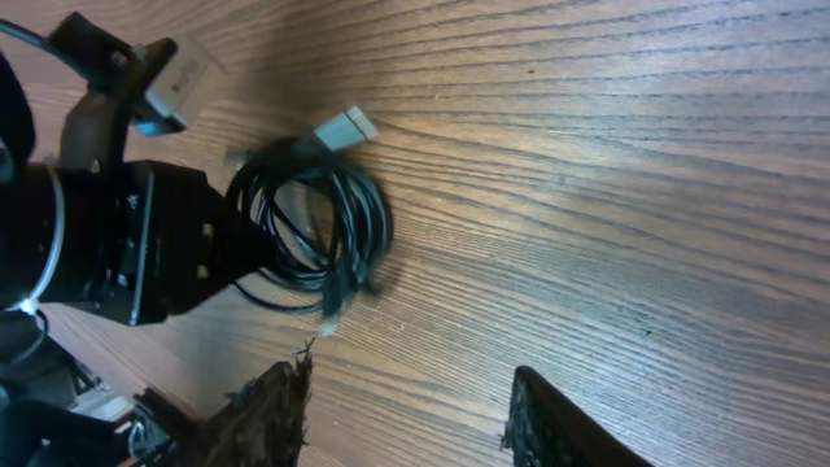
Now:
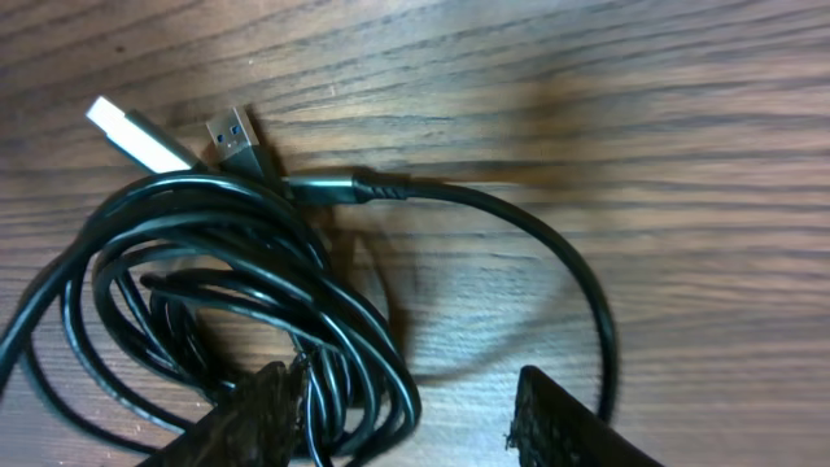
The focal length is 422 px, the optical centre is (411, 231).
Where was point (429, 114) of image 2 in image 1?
[765, 170]
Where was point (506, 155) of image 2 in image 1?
[825, 215]
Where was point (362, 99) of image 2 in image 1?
[709, 146]
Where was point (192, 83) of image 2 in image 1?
[574, 104]
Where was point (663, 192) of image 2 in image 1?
out of view
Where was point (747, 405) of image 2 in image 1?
out of view
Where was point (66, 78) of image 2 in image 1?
[481, 81]
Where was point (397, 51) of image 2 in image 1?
[757, 119]
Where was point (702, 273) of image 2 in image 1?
out of view
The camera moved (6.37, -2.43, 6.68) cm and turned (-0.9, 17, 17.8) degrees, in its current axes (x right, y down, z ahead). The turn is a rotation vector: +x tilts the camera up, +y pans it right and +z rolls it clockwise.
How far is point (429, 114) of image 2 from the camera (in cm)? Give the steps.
In image 1: (765, 170)
Lens distortion: small
Corrected for the turn = (765, 170) rotated by (0.9, -17, -17.8) degrees = (564, 102)
Shift in x = 564 − 429 = 135 px
Pixels from centre = 564 − 411 = 153 px
Depth = (focal length × move right − pixels from centre × move ahead) / shift = (422 × 6.37 − 153 × 6.68) / 135 = (2688.14 − 1022.04) / 135 = 1666.1 / 135 = 12.3 cm
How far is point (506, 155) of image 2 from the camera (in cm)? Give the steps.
In image 1: (825, 215)
Lens distortion: small
Corrected for the turn = (825, 215) rotated by (0.9, -17, -17.8) degrees = (613, 127)
Shift in x = 613 − 506 = 107 px
Pixels from centre = 613 − 411 = 202 px
Depth = (focal length × move right − pixels from centre × move ahead) / shift = (422 × 6.37 − 202 × 6.68) / 107 = (2688.14 − 1349.36) / 107 = 1338.78 / 107 = 12.5 cm
